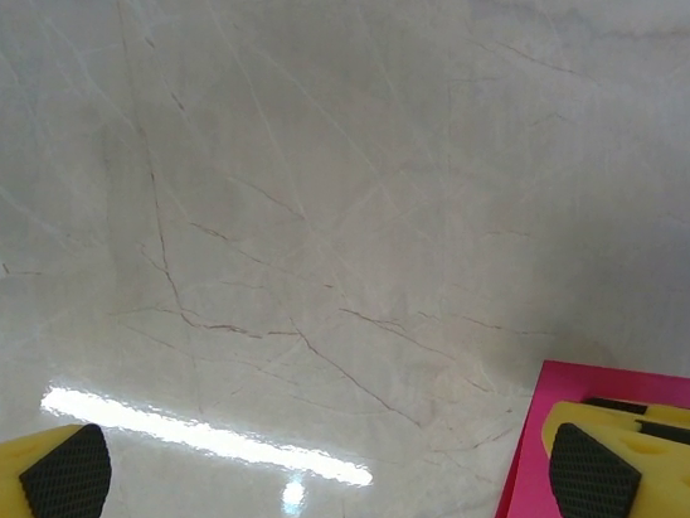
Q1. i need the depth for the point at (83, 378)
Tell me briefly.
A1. The distance between the lens and the point at (83, 378) is 5.3 inches.

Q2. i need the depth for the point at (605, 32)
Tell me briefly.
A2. The distance between the lens and the point at (605, 32) is 6.7 inches.

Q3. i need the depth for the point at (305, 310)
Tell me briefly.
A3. The distance between the lens and the point at (305, 310) is 6.1 inches.

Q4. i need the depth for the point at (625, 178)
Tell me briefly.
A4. The distance between the lens and the point at (625, 178) is 7.4 inches.

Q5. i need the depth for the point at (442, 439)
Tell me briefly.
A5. The distance between the lens and the point at (442, 439) is 7.2 inches.

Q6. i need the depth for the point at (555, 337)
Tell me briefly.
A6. The distance between the lens and the point at (555, 337) is 7.5 inches.

